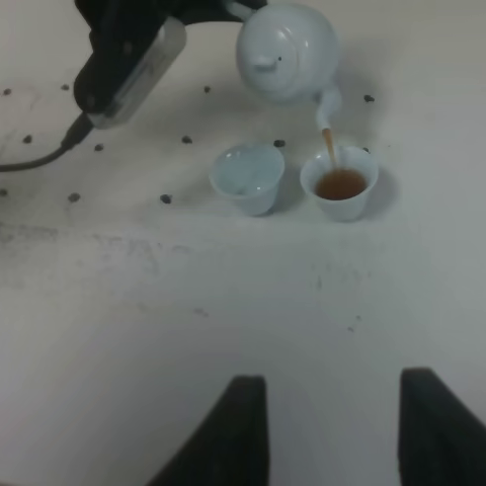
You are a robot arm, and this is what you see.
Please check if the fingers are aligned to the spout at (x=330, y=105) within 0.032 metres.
Yes.
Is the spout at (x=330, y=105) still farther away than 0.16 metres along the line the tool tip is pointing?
Yes.
